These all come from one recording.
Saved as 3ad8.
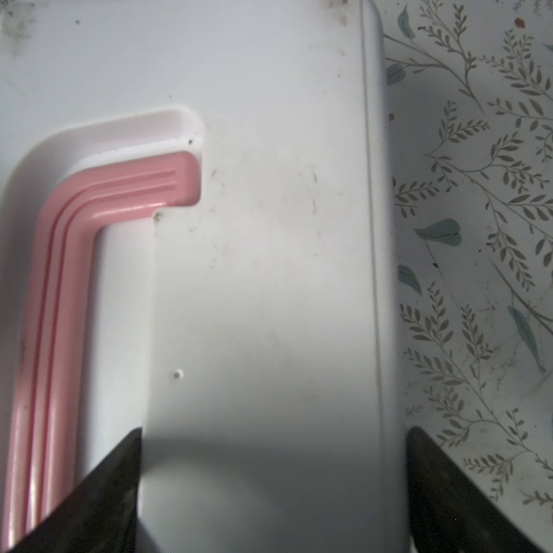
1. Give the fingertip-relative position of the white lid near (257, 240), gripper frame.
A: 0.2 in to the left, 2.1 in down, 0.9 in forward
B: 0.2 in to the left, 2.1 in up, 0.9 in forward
B: 0.2 in to the left, 2.1 in up, 0.9 in forward
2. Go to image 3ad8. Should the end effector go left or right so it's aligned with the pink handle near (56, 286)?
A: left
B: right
A: left
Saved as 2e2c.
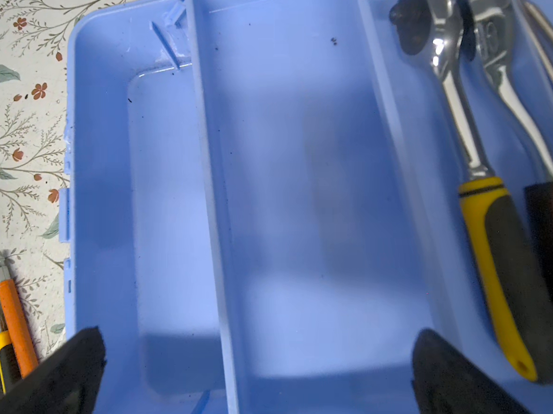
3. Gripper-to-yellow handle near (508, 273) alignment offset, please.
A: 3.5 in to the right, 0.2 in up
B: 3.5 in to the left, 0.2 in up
A: 3.5 in to the right, 0.2 in up
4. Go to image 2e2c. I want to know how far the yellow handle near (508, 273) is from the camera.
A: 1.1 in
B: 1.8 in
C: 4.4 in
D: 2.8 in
C: 4.4 in
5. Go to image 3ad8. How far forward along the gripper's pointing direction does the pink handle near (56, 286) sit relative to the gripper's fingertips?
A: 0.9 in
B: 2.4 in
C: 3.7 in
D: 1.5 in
A: 0.9 in
